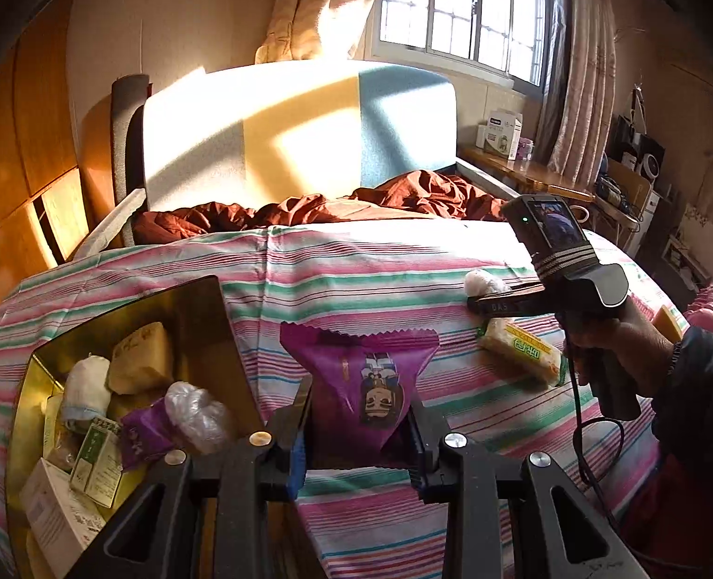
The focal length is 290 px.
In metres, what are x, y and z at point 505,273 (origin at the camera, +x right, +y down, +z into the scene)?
(0.224, -0.027, 0.393)

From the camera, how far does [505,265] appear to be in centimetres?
41.0

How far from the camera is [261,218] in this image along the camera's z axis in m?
0.473

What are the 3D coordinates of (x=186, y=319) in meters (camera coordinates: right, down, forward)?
(-0.181, 0.029, 0.266)

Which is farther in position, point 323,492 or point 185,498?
point 323,492

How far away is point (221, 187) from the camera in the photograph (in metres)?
0.838

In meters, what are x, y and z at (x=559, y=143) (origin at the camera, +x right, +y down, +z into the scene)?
(1.144, -0.857, 1.175)

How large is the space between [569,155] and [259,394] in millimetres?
1862

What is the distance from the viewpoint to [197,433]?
0.156 metres

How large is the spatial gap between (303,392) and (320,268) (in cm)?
26.8

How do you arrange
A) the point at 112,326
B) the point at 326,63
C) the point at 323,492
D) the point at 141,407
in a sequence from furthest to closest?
the point at 326,63 > the point at 112,326 > the point at 141,407 > the point at 323,492

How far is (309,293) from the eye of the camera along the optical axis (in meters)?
0.326

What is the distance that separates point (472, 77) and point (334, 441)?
1.591 metres

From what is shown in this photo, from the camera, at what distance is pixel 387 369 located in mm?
91

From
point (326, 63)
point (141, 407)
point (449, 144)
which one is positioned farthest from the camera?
point (449, 144)

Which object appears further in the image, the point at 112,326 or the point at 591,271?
the point at 112,326

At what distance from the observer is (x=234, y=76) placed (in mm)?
685

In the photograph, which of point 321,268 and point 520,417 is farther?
point 321,268

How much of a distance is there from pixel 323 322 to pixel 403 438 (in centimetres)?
20.7

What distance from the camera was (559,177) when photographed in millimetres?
1116

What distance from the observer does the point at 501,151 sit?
110.9 cm

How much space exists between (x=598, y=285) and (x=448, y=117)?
3.313ft

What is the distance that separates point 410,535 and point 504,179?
1.174 metres
